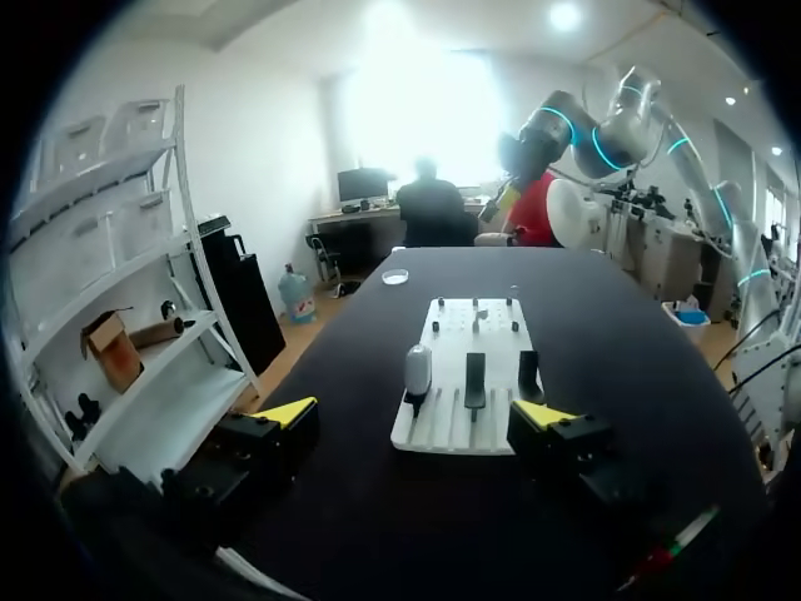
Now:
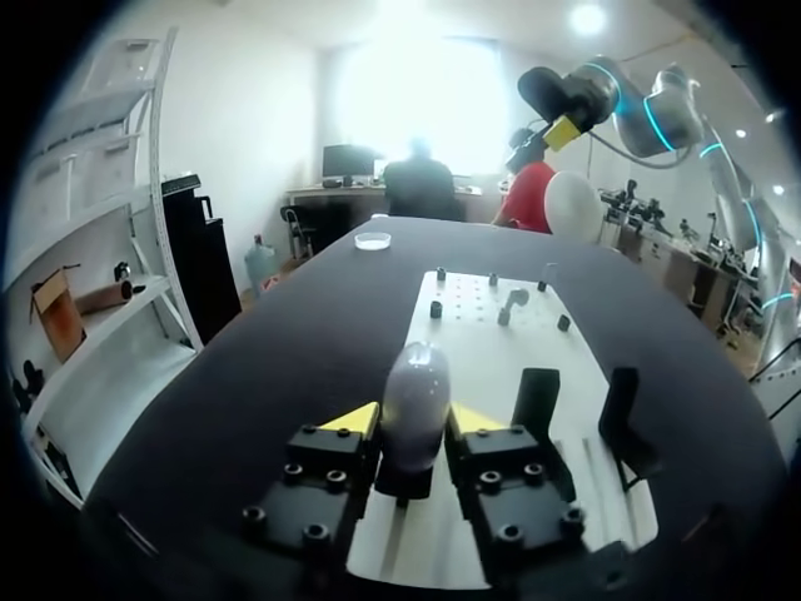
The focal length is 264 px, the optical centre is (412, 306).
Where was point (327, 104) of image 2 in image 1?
[333, 131]
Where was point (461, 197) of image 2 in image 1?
[471, 209]
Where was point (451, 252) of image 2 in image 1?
[453, 278]
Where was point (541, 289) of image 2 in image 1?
[508, 304]
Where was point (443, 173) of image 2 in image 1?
[450, 191]
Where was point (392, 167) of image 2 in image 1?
[403, 191]
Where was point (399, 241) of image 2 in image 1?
[415, 273]
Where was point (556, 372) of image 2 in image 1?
[483, 354]
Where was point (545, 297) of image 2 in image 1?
[509, 309]
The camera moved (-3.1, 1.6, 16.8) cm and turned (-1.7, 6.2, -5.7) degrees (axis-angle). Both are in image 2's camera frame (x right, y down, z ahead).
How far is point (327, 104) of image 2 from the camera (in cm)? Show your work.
Same point in image 1: (333, 131)
Lens distortion: too large to triangulate
Depth ≈ 220.6 cm
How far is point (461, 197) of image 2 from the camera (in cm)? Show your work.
Same point in image 1: (471, 209)
Lens distortion: too large to triangulate
Depth ≈ 189.8 cm
